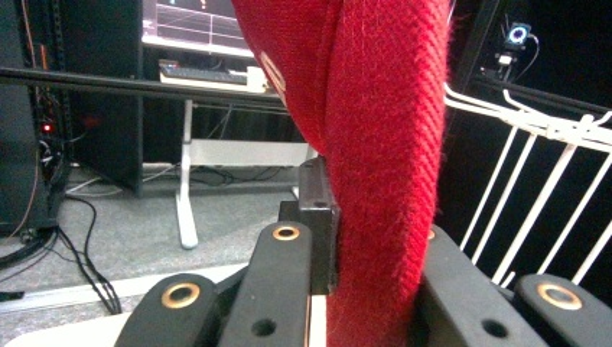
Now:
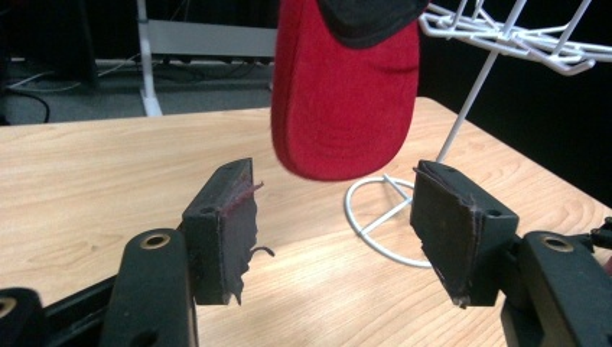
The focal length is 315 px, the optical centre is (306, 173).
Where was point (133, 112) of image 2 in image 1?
[167, 216]
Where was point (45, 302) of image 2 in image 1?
out of view
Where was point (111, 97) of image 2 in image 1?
[150, 201]
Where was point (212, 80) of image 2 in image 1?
[241, 182]
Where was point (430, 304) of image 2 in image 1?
out of view
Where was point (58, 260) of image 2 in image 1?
out of view
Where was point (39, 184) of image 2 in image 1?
out of view
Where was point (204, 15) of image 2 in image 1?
[239, 130]
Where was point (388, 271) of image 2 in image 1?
out of view
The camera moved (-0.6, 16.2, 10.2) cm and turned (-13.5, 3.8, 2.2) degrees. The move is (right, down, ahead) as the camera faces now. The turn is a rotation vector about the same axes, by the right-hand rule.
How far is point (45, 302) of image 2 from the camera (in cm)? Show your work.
Match in image 1: out of view, so can't triangulate
Depth by eye ≈ 20.9 cm
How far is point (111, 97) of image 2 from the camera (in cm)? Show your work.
Match in image 1: (150, 201)
Lens distortion: small
Corrected for the turn = (150, 201) rotated by (13.5, -3.8, -2.2) degrees = (122, 133)
Disparity in y = 133 − 97 = 36 px
Pixels from centre = 133 − 173 = -40 px
Depth = (focal length × move down − pixels from centre × move ahead) / disparity = (315 × 16.2 − (-40) × 10.2) / 36 = (5103 − (-408)) / 36 = 5511 / 36 = 153.1 cm
